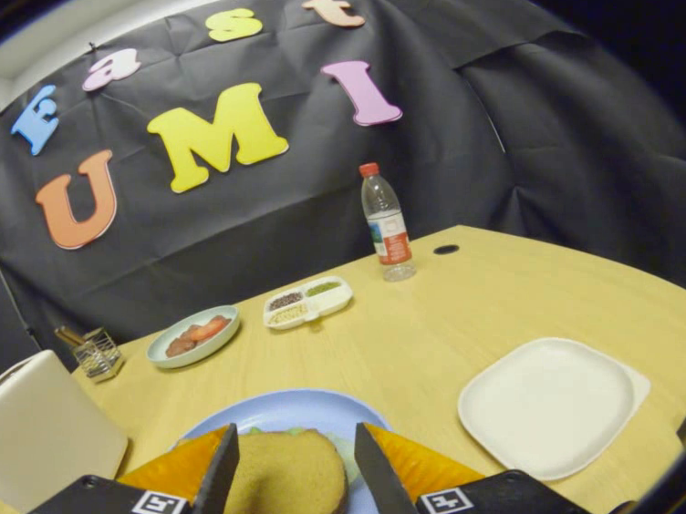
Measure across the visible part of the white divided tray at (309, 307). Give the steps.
Physical size ≈ 17.0 cm
Edges: (264, 317), (350, 287)
Apparent size = sqrt((350 - 264)^2 + (317 - 287)^2) = 91 px
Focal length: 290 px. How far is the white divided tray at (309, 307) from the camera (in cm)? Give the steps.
Depth = focal length * physical size / apparent size = 290 * 17.0 / 91 = 54.2 cm
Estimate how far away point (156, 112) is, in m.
0.641
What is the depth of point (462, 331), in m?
0.309
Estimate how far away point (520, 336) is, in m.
0.252
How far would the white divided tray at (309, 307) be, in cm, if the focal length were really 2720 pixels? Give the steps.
Depth = focal length * physical size / apparent size = 2720 * 17.0 / 91 = 508.1 cm
